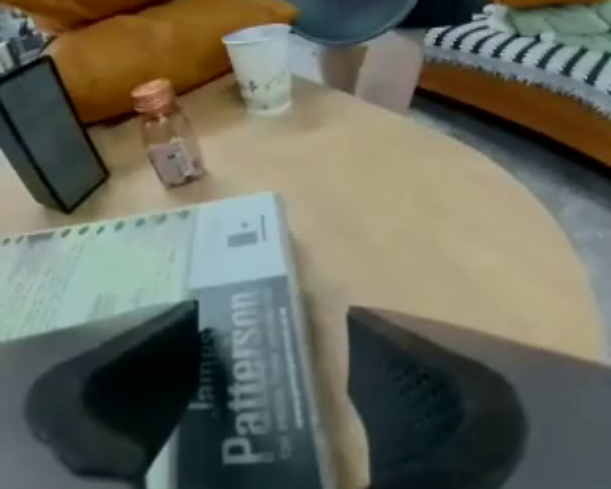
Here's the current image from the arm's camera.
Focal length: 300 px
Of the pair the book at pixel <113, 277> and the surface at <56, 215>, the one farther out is the surface at <56, 215>.
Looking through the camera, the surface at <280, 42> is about 24.2 centimetres away.
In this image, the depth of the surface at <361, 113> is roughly 28.4 centimetres.
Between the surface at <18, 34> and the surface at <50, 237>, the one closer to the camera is the surface at <50, 237>.
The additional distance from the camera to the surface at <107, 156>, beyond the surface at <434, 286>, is 12.2 centimetres.
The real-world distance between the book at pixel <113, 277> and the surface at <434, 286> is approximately 15.8 centimetres.
